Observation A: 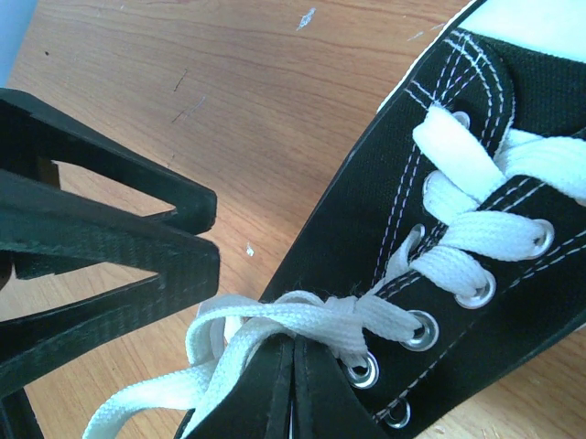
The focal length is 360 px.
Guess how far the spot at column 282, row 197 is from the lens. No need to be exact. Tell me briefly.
The spot at column 282, row 197 sits 7in from the camera.
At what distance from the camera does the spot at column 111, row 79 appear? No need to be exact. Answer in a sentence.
Seen from the camera, the spot at column 111, row 79 lies at a depth of 11in.
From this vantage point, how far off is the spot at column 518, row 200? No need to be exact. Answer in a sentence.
Relative to the camera, the spot at column 518, row 200 sits at a depth of 3in.
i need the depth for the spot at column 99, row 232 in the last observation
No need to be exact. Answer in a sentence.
The camera depth at the spot at column 99, row 232 in the last observation is 3in.
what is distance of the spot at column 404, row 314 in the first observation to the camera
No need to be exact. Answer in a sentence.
Along the camera's viewing axis, the spot at column 404, row 314 in the first observation is 3in out.
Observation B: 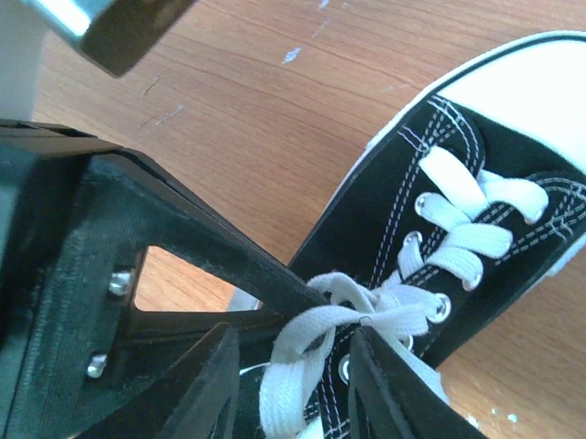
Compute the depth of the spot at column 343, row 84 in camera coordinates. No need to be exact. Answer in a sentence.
The range from the camera to the spot at column 343, row 84 is 8in.
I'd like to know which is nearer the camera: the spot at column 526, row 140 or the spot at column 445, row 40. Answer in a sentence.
Between the spot at column 526, row 140 and the spot at column 445, row 40, the one closer to the camera is the spot at column 526, row 140.
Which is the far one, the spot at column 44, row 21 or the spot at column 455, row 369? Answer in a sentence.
Of the spot at column 44, row 21 and the spot at column 455, row 369, the camera is farther from the spot at column 455, row 369.
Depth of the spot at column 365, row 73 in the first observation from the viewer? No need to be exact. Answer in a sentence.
The distance between the camera and the spot at column 365, row 73 in the first observation comes out to 6in.
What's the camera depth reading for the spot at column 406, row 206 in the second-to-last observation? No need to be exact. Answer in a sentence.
The distance between the camera and the spot at column 406, row 206 in the second-to-last observation comes out to 4in.
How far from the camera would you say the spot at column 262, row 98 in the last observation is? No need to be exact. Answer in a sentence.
Looking through the camera, the spot at column 262, row 98 in the last observation is about 8in away.
